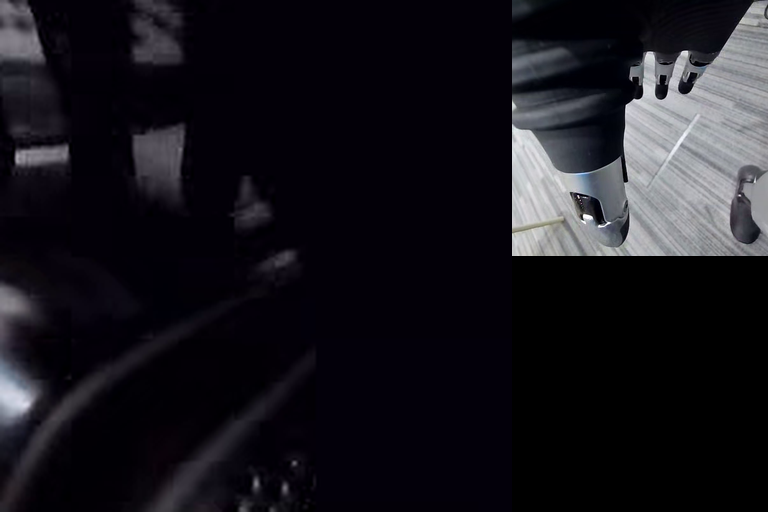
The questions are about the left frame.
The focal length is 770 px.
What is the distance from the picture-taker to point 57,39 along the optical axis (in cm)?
9.3

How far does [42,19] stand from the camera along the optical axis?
3.56 inches

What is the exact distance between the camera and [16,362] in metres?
0.143

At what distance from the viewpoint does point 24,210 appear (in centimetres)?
13.7
